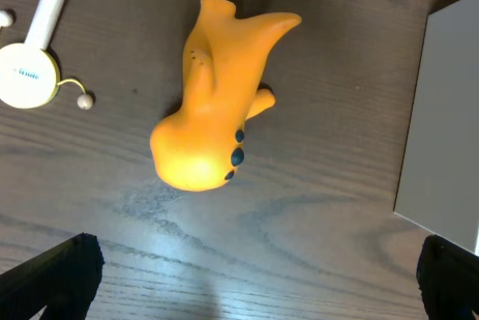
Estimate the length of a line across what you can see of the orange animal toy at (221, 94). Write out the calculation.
Real span: about 12.9 cm
Edge pixels: (186, 190), (250, 18)
Span in pixels = sqrt((250 - 186)^2 + (190 - 18)^2) = 184 px
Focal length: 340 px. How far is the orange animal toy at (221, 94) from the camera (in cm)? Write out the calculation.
Depth = focal length * real span / span in pixels = 340 * 12.9 / 184 = 23.8 cm
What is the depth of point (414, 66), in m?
0.31
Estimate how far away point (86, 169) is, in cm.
27.8
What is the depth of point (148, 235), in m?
0.29
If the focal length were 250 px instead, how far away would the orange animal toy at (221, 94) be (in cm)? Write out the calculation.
Depth = focal length * real span / span in pixels = 250 * 12.9 / 184 = 17.5 cm
